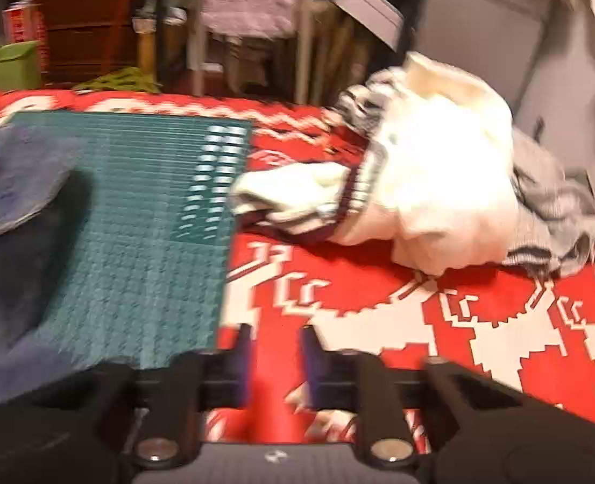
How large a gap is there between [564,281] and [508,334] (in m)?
0.099

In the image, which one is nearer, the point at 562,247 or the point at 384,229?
the point at 384,229

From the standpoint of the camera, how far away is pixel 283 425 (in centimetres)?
19.1

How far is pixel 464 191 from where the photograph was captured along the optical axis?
22.8 centimetres

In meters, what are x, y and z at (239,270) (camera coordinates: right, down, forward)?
(-0.038, 0.019, 0.262)

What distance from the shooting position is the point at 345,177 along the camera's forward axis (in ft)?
0.845

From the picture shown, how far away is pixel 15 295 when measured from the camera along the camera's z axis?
0.184m

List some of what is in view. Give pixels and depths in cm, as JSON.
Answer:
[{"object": "green cutting mat", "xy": [151, 226], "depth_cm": 27.8}]

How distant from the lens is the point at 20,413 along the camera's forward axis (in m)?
0.054

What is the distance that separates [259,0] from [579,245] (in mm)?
945

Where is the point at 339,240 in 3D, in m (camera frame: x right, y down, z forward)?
(0.028, -0.001, 0.266)

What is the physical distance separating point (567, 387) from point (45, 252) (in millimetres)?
360

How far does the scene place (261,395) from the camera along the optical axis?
0.202 metres

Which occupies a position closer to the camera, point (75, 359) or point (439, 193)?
point (75, 359)

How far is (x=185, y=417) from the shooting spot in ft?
0.212

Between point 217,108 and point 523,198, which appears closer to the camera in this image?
point 523,198

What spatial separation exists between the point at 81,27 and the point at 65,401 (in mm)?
1806

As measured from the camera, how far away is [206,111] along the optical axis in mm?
417
